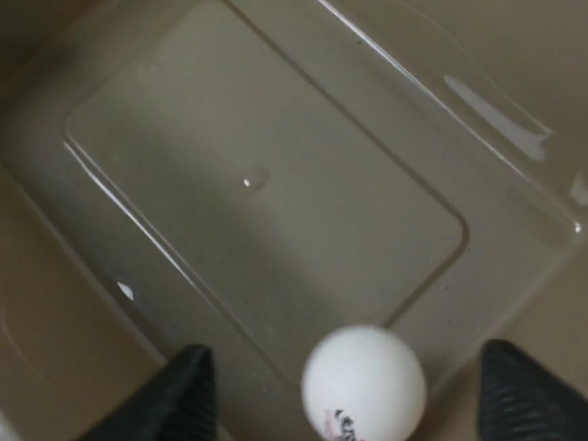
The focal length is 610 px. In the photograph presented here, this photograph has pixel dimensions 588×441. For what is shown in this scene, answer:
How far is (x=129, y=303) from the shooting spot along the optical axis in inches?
10.25

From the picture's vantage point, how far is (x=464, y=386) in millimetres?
224

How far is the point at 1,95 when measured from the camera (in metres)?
0.296

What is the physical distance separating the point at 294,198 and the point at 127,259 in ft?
0.250

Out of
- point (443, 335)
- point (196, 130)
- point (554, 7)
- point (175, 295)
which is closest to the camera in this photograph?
point (554, 7)

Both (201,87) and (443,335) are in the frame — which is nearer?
(443,335)

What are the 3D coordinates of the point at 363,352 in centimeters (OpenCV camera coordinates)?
(2.4, 4.5, 20.5)

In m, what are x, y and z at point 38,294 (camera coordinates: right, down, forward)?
(-0.093, 0.027, 0.227)

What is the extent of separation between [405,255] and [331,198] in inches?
1.58

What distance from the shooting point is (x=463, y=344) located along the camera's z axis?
23.7 centimetres

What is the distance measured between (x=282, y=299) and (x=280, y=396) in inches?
1.52

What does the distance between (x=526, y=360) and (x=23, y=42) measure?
272 millimetres

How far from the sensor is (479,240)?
0.812ft

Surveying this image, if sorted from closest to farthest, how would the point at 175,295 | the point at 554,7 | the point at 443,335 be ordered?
the point at 554,7 → the point at 443,335 → the point at 175,295

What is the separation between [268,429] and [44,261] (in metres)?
0.112

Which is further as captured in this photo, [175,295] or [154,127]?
[154,127]

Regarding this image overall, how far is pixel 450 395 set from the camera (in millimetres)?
227

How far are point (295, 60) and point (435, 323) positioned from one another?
135 millimetres

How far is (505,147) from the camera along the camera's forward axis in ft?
0.845

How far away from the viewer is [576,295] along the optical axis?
0.205 metres

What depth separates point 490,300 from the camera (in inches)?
9.44

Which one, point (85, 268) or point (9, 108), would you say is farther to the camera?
point (9, 108)

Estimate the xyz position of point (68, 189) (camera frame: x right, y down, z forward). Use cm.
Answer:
(-10.1, -1.4, 28.0)
